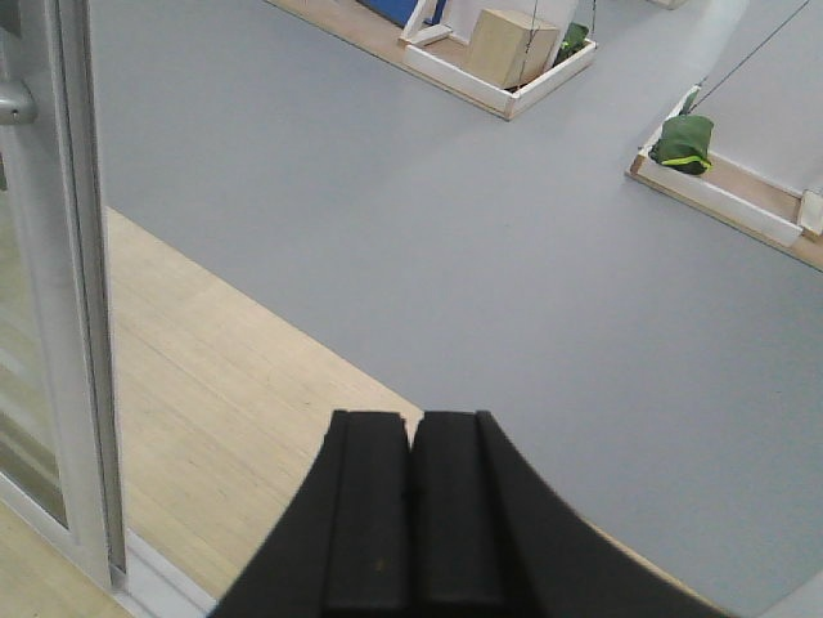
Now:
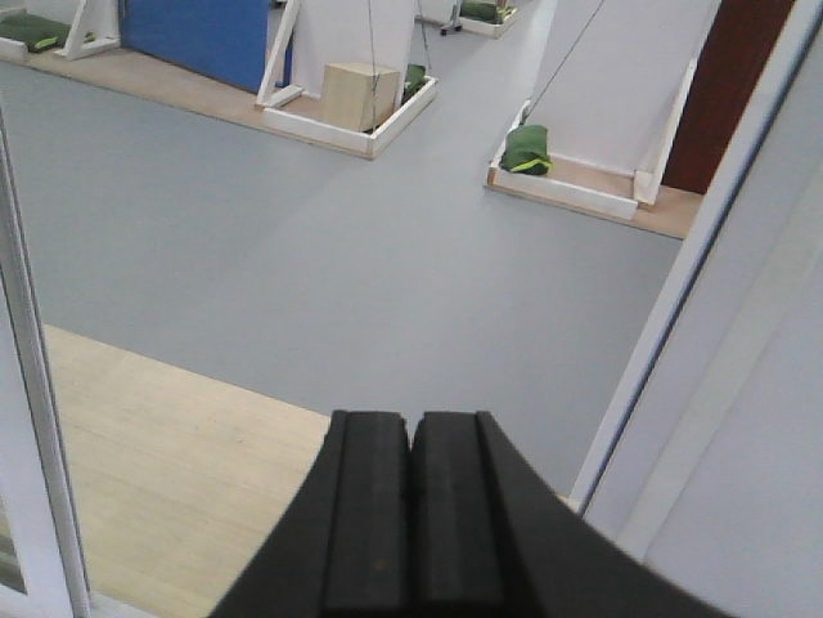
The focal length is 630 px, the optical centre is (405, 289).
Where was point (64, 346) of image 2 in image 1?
[158, 258]
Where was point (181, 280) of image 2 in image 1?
[287, 213]
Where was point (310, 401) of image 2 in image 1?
[386, 376]
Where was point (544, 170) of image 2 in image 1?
[700, 170]
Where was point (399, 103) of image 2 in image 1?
[551, 64]
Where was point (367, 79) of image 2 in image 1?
[523, 31]
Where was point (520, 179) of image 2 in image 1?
[669, 175]
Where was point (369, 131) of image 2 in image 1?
[512, 90]
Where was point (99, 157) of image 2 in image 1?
[235, 67]
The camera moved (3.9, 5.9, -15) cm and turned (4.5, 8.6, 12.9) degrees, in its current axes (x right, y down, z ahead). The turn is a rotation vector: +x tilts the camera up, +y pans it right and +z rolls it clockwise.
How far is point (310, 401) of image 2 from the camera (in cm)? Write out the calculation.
In image 1: (386, 376)
Lens distortion: small
With the camera's turn undone = (386, 376) rotated by (-4.5, -8.6, -12.9) degrees = (316, 441)
Shift in y = 441 - 401 = 40 px
Pixels from centre = 441 - 289 = 152 px
Depth = (focal length * move down - pixels from centre * move ahead) / shift = (630 * 5.9 - 152 * (-15)) / 40 = (3717 - (-2280)) / 40 = 5997 / 40 = 149.9 cm
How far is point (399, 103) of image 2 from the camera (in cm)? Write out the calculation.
In image 1: (551, 64)
Lens distortion: small
With the camera's turn undone = (551, 64) rotated by (-4.5, -8.6, -12.9) degrees = (407, 106)
Shift in x = 407 - 399 = 8 px, too small to triangulate
Depth: about 321.4 cm
